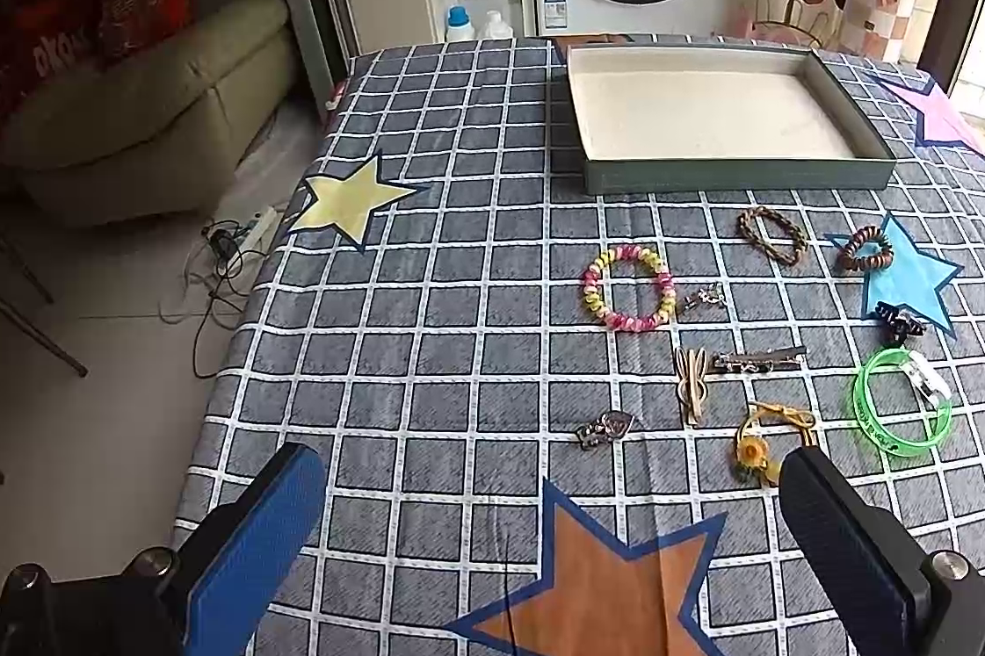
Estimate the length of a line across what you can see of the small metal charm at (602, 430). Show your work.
True span ~ 3.6 cm
Edges: (579, 442), (632, 415)
Span in the image = sqrt((632 - 579)**2 + (442 - 415)**2) = 59 px
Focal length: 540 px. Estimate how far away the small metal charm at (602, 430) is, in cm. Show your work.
Distance = focal length * true span / span in the image = 540 * 3.6 / 59 = 32.9 cm
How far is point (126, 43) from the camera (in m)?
1.128
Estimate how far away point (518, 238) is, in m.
0.415
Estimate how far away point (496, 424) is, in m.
0.320
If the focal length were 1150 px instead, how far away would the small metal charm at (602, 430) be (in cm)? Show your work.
Distance = focal length * true span / span in the image = 1150 * 3.6 / 59 = 70.2 cm
